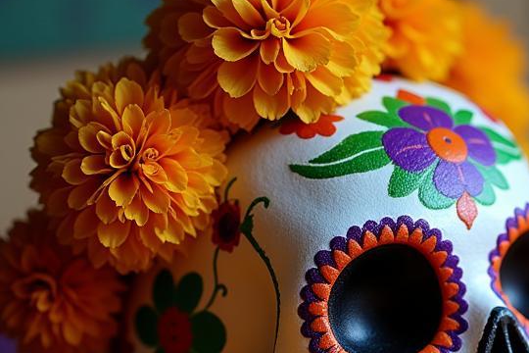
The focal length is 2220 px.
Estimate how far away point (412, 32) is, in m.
0.730
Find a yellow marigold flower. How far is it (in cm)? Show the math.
Position in the image: (267, 25)
Opposite edges: (148, 23), (384, 28)
Size in the image = √((384 − 148)² + (28 − 23)²) = 236 px
Real size ≈ 7.3 cm
Depth = focal length × real size ÷ size in the image = 2220 × 7.3 ÷ 236 = 68.7 cm
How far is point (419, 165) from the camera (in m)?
0.692
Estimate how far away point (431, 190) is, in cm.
69.0
